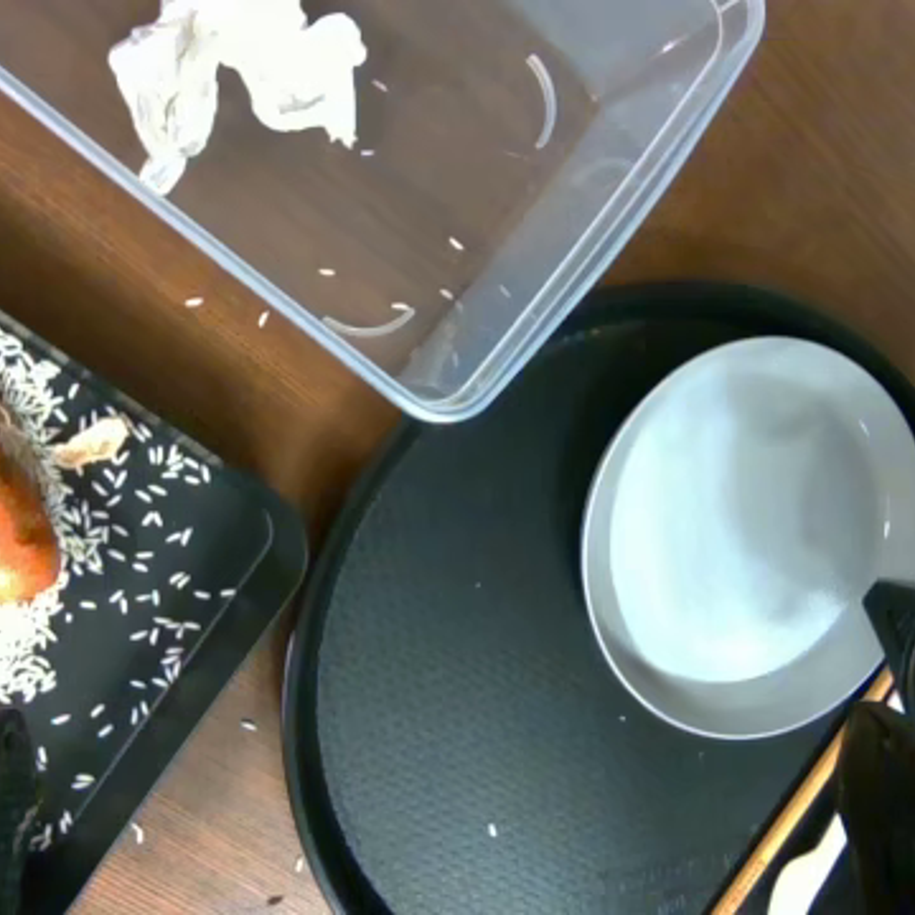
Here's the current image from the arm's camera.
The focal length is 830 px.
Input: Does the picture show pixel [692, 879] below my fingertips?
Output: yes
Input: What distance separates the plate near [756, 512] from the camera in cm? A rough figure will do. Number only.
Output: 40
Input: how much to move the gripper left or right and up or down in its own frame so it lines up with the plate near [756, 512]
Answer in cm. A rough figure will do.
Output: 15 right, then 12 down
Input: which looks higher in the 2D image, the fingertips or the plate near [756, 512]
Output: the plate near [756, 512]
